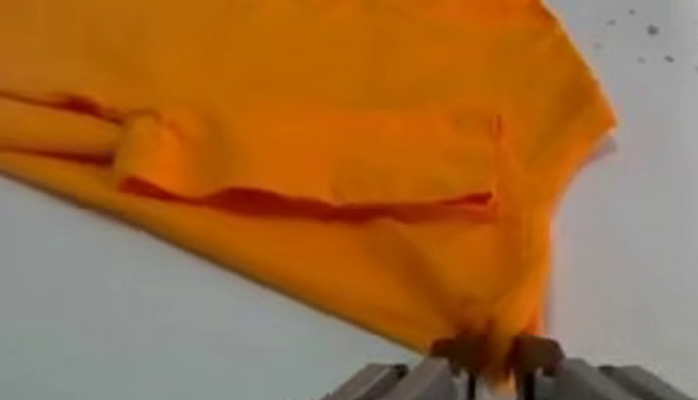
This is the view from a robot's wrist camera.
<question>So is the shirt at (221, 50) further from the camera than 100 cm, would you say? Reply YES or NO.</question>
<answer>NO</answer>
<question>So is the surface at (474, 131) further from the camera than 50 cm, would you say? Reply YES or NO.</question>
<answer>NO</answer>
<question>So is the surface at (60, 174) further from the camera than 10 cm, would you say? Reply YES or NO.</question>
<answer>YES</answer>
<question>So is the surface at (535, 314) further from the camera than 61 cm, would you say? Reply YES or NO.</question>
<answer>NO</answer>
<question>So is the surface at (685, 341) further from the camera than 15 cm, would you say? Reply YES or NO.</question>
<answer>YES</answer>
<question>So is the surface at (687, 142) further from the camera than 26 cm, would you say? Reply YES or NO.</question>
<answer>YES</answer>
